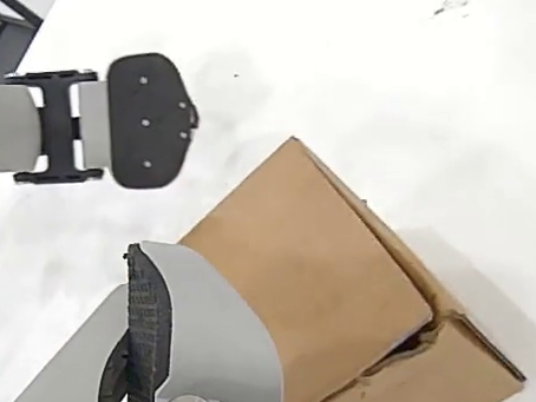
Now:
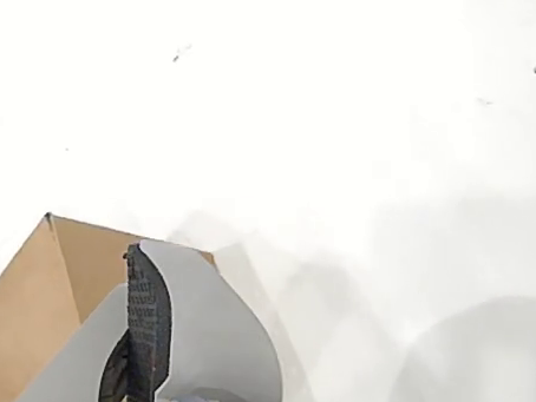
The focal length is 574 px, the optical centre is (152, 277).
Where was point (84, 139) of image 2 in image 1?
[253, 62]
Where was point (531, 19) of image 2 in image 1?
out of view
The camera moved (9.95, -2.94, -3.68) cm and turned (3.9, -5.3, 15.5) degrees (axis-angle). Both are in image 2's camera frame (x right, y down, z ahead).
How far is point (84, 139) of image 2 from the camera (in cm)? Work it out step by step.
Same point in image 1: (253, 62)
Lens distortion: too large to triangulate
Depth by eye ≈ 36.5 cm
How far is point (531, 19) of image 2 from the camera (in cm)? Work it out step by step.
Same point in image 1: out of view, so can't triangulate
Depth by eye ≈ 15.2 cm
